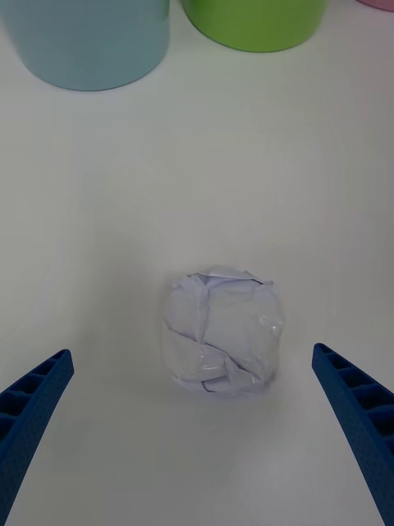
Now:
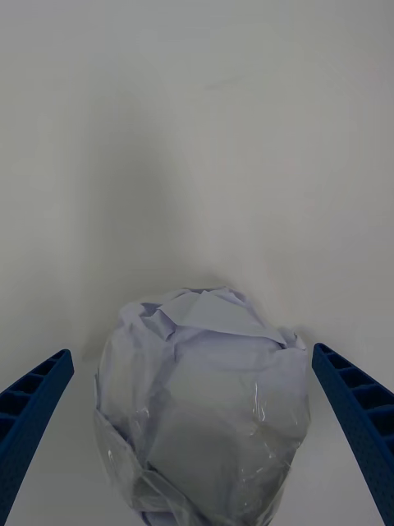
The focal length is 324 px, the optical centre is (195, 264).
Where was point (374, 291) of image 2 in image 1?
[319, 263]
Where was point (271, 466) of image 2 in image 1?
[269, 337]
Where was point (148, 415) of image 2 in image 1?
[201, 322]
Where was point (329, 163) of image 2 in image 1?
[276, 195]
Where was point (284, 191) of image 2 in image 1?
[252, 215]
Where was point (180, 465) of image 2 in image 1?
[222, 340]
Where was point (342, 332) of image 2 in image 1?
[305, 289]
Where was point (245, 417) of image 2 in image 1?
[250, 315]
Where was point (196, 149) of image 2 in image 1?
[195, 200]
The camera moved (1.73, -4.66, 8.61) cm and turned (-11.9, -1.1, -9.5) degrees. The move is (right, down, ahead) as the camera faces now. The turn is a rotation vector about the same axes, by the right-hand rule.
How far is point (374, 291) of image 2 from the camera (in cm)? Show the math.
Same point in image 1: (319, 263)
Lens distortion: small
With the camera's turn undone = (319, 263) rotated by (11.9, 1.1, 9.5) degrees = (332, 217)
Disparity in y = 217 − 291 = -74 px
Pixels from centre = 217 − 264 = -47 px
Depth = (focal length × move down − pixels from centre × move ahead) / disparity = (324 × (-4.66) − (-47) × 8.61) / (-74) = (-1509.84 − (-404.67)) / (-74) = -1105.17 / (-74) = 14.9 cm
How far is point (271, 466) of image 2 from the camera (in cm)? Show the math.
Same point in image 1: (269, 337)
Lens distortion: small
With the camera's turn undone = (269, 337) rotated by (11.9, 1.1, 9.5) degrees = (266, 280)
Disparity in y = 280 − 466 = -186 px
Pixels from centre = 280 − 264 = 16 px
Depth = (focal length × move down − pixels from centre × move ahead) / disparity = (324 × (-4.66) − 16 × 8.61) / (-186) = (-1509.84 − 137.76) / (-186) = -1647.6 / (-186) = 8.9 cm
